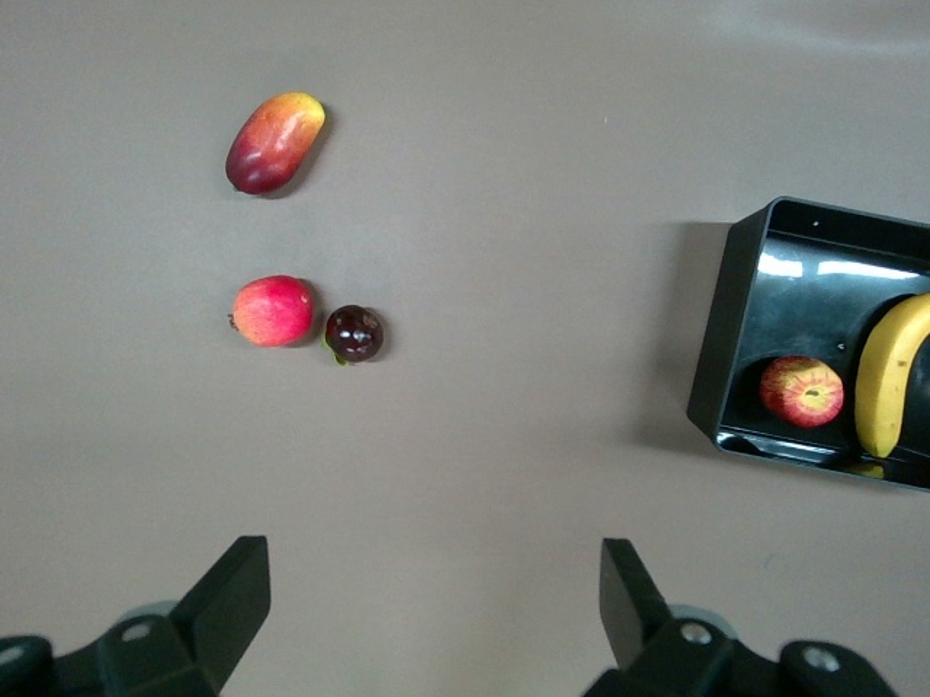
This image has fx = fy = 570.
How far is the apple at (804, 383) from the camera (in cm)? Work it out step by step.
Actual span ≈ 7.0 cm
Endpoints: (791, 422), (813, 358)
Span in the image = √((813 − 791)² + (422 − 358)²) = 68 px
Depth = focal length × actual span / span in the image = 570 × 7.0 / 68 = 58.7 cm
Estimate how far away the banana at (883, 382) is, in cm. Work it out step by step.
Actual span ≈ 16.7 cm
Endpoints: (864, 450), (909, 298)
Span in the image = √((909 − 864)² + (450 − 298)²) = 159 px
Depth = focal length × actual span / span in the image = 570 × 16.7 / 159 = 59.9 cm
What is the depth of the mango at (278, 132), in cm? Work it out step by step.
Actual span ≈ 11.6 cm
Endpoints: (243, 191), (302, 93)
Span in the image = √((302 − 243)² + (191 − 93)²) = 114 px
Depth = focal length × actual span / span in the image = 570 × 11.6 / 114 = 58.0 cm
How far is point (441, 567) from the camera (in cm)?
65.5
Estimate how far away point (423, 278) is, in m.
0.619
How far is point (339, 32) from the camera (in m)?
0.596
